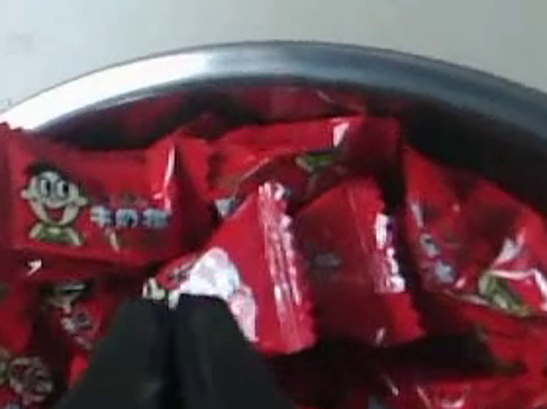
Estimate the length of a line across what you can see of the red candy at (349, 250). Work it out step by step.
True size ≈ 2.8 cm
Opposite edges: (334, 188), (374, 345)
Size in pixels = √((374 - 334)² + (345 - 188)²) = 162 px
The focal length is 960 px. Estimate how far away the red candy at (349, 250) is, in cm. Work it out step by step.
Depth = focal length · true size / size in pixels = 960 · 2.8 / 162 = 16.6 cm
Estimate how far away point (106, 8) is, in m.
0.23
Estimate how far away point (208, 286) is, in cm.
16.8
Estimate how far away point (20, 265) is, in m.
0.18
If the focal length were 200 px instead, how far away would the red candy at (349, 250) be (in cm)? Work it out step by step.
Depth = focal length · true size / size in pixels = 200 · 2.8 / 162 = 3.5 cm
